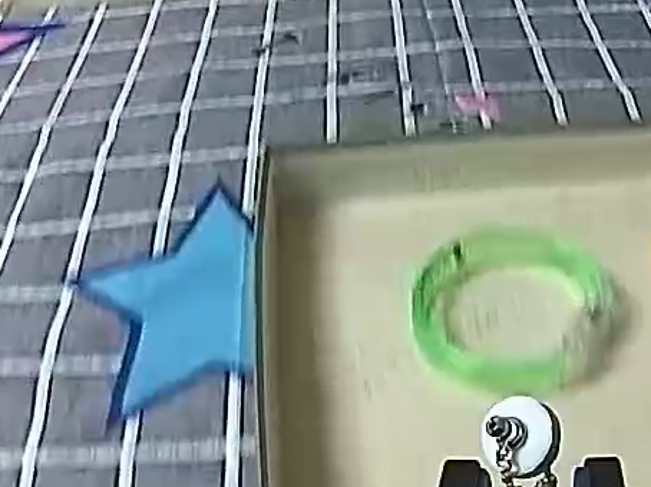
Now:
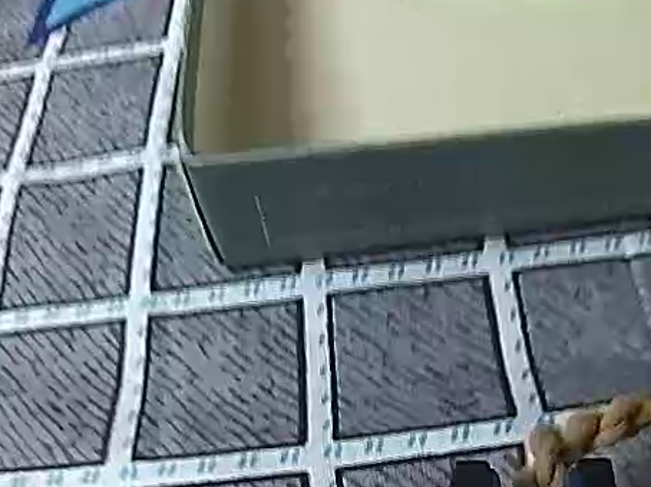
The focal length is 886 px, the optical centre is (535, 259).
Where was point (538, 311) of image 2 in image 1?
out of view
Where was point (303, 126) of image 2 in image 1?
out of view
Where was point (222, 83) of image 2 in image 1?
out of view
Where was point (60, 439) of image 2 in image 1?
out of view
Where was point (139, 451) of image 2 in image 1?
out of view
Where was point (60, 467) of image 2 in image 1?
out of view
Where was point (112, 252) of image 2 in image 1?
out of view
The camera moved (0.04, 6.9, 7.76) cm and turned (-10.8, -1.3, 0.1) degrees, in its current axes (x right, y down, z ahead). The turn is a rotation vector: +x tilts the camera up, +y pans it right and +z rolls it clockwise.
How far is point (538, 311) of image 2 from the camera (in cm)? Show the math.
Same point in image 1: out of view, so can't triangulate
Depth by eye ~ 18.3 cm
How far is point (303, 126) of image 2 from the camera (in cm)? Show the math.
Same point in image 1: out of view, so can't triangulate
Depth by eye ~ 20.6 cm
